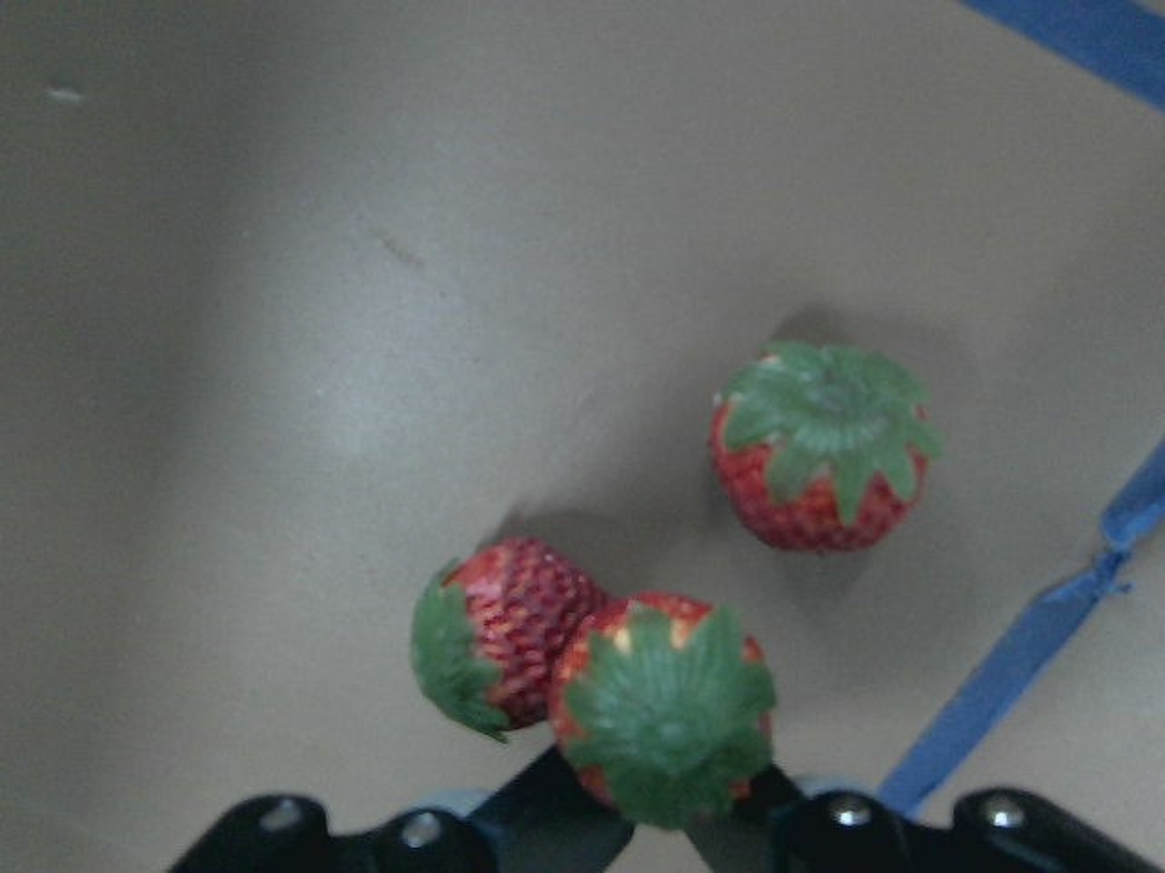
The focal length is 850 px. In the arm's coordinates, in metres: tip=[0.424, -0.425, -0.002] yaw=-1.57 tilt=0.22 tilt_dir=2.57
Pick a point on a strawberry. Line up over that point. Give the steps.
Strawberry: pixel (823, 441)
Spot straight below the gripper: (650, 730)
Gap right in the picture ≈ 0.025 m
Gap up in the picture ≈ 0.069 m
Picture right, in the arm's axes = (cos(yaw), sin(yaw)) = (cos(-1.57), sin(-1.57)) = (0.001, -1.000)
Picture up, in the arm's axes = (-sin(yaw), cos(yaw)) = (1.000, 0.001)
Move = gap right · picture right + gap up · picture up = 0.025 · (0.001, -1.000) + 0.069 · (1.000, 0.001) = (0.069, -0.025) m
New position = tip + move = (0.424, -0.425) + (0.069, -0.025) = (0.493, -0.450) m
Length of the move = √(0.069² + (-0.025)²) = 0.073 m
Already lined up (within 0.02 m)? 0.073 ≥ 0.02, so no
